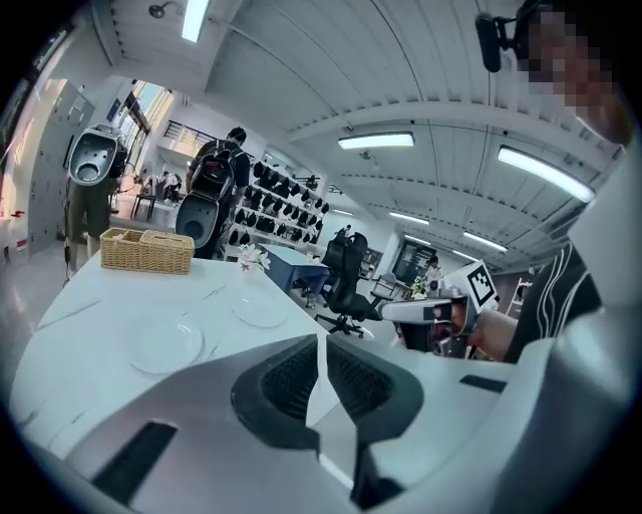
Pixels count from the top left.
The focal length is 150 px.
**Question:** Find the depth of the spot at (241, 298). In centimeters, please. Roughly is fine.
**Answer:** Around 45 centimeters

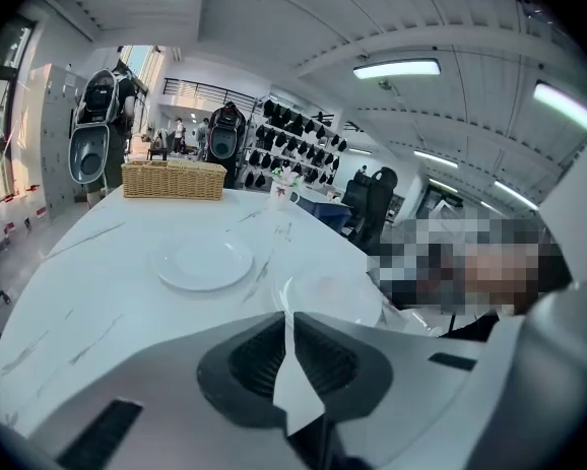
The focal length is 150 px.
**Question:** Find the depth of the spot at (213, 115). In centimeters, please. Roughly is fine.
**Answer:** Around 101 centimeters

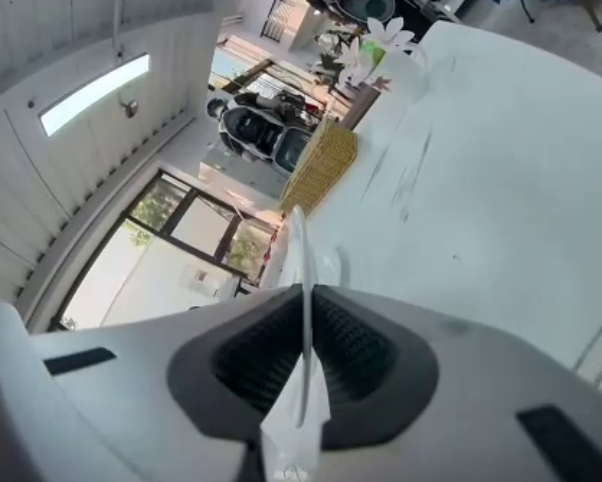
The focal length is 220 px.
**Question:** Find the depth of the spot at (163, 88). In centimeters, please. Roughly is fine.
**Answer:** Around 242 centimeters

